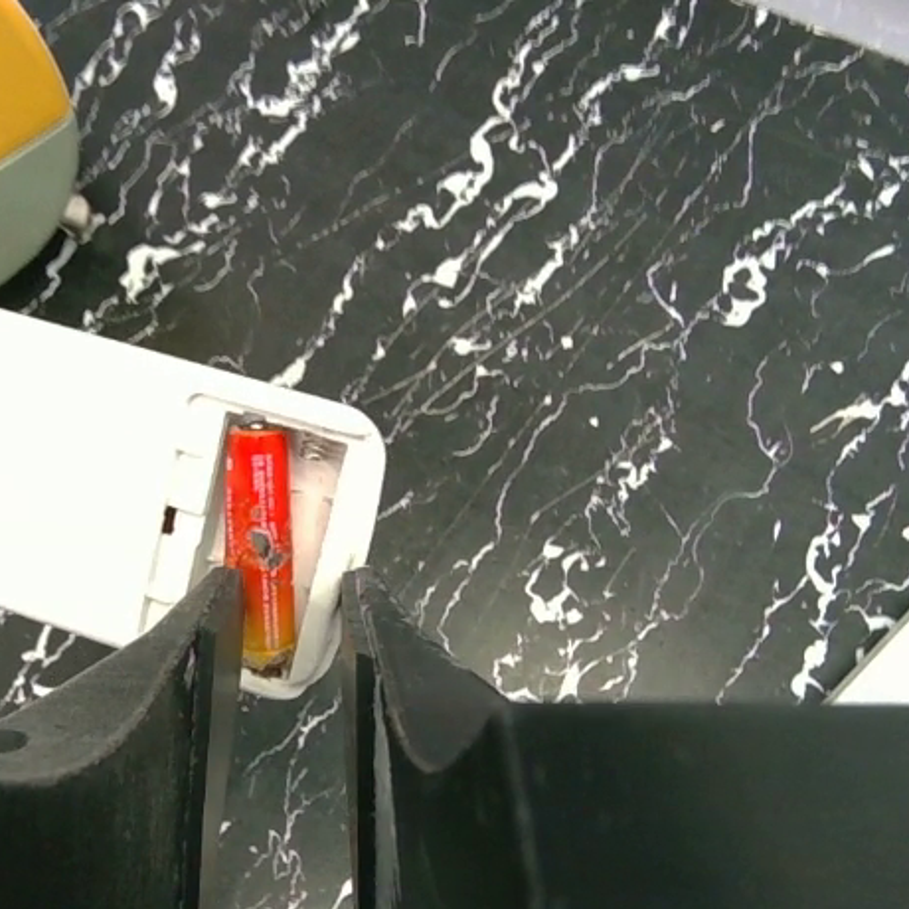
the battery physical width: 1.1 centimeters
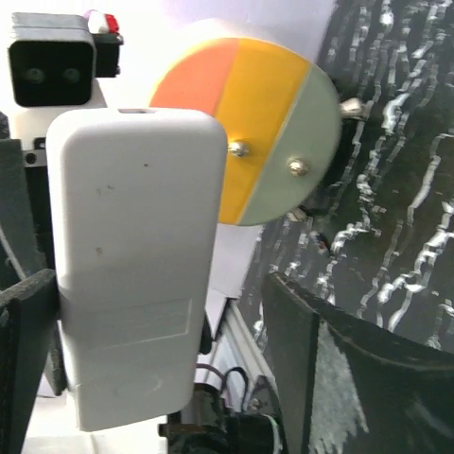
the slim white bar-shaped remote at pixel (134, 158) physical width: 5.2 centimeters
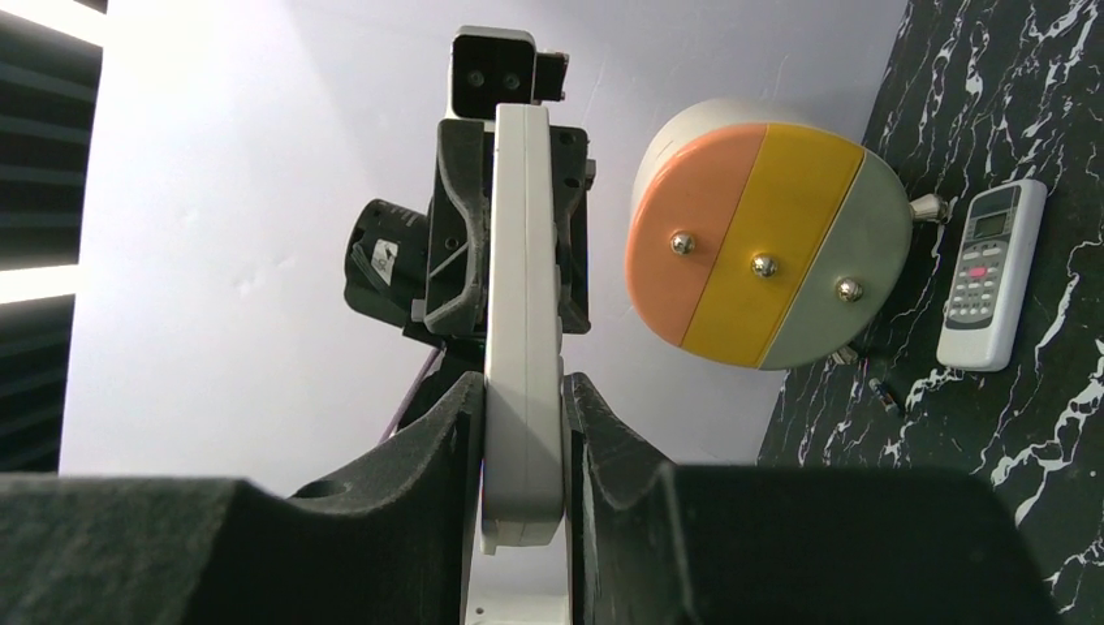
the white remote control at pixel (983, 306) physical width: 4.7 centimeters
